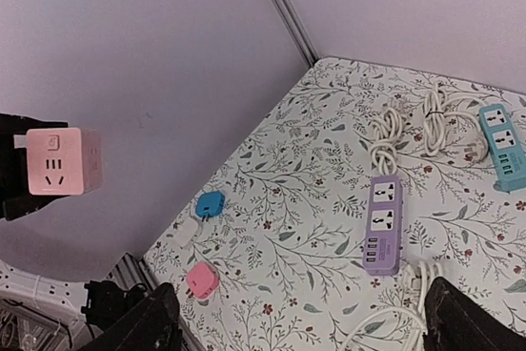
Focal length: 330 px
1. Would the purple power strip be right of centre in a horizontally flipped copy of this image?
no
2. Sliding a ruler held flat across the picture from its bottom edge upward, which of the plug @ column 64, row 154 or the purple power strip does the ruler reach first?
the purple power strip
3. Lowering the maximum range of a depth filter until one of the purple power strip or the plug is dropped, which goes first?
the purple power strip
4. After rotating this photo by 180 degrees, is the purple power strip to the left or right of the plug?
left
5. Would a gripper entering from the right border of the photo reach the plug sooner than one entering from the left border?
no
